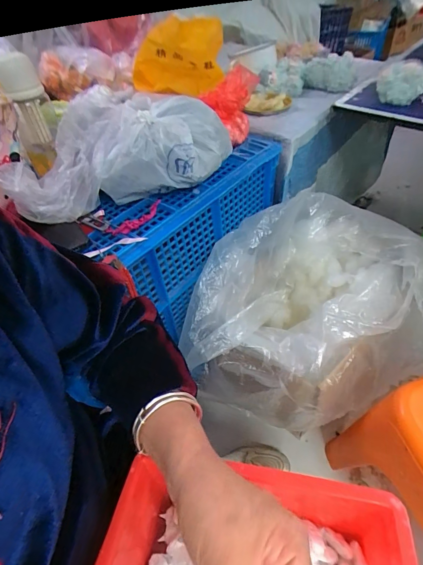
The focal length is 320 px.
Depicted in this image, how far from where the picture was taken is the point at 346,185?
1.216 meters

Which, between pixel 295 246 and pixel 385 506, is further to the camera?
pixel 295 246

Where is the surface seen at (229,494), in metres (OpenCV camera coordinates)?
(0.012, 0.141, 0.215)

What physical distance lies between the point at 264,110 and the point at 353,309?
0.503 meters

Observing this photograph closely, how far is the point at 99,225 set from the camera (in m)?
0.529

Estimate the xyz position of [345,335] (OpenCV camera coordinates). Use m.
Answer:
(0.241, 0.096, 0.578)

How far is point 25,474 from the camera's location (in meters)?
0.237

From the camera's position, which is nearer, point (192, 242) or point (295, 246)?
point (192, 242)

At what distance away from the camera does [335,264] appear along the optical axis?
723mm

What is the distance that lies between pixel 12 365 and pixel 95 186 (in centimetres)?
35.8

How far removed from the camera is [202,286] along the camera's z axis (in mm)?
610

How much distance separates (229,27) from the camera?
3.271 feet

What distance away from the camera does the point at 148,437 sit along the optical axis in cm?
27.6

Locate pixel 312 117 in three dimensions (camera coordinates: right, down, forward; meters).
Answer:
(0.245, -0.397, 0.776)

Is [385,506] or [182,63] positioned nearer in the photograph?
[385,506]

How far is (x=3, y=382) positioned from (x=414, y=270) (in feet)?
2.249

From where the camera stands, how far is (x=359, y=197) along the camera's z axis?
1.352 meters

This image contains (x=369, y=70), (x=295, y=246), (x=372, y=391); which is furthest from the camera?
(x=369, y=70)

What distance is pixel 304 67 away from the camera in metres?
0.771

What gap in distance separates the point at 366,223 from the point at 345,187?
23.67 inches

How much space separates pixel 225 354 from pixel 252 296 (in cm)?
13.3

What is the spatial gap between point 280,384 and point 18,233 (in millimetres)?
472

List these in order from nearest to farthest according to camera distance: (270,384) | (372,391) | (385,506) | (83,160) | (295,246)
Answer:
(385,506)
(83,160)
(270,384)
(372,391)
(295,246)
